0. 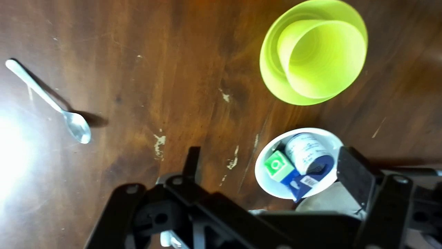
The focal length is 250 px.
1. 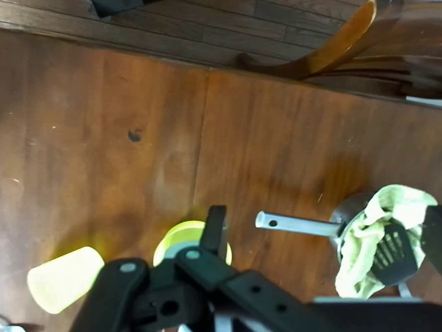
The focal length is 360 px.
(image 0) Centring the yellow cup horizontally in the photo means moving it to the left.
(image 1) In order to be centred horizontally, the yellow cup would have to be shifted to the right.
